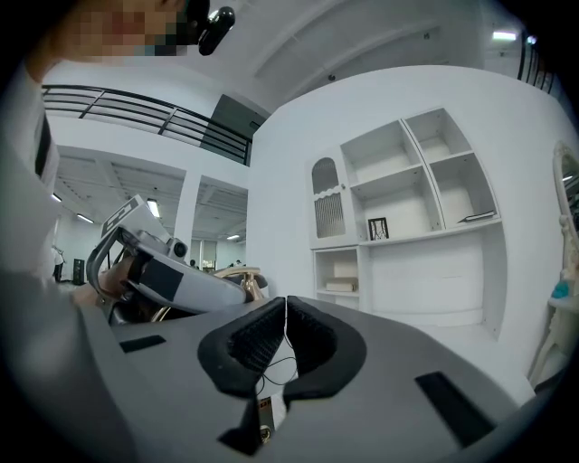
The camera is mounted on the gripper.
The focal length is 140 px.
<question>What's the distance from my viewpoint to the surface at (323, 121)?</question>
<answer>Approx. 4 feet</answer>
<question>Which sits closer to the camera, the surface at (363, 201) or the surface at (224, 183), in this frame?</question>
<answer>The surface at (363, 201)</answer>
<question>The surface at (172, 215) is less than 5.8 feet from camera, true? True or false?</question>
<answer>False</answer>
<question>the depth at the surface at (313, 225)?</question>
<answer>Approx. 3 feet</answer>
